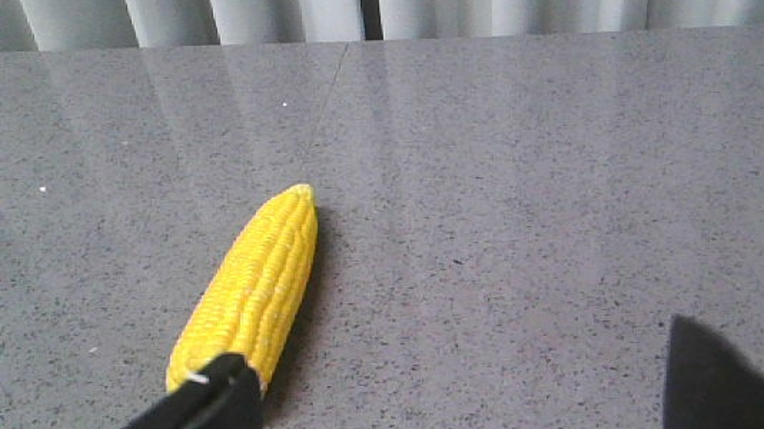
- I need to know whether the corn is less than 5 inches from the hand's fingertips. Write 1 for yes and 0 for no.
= 0
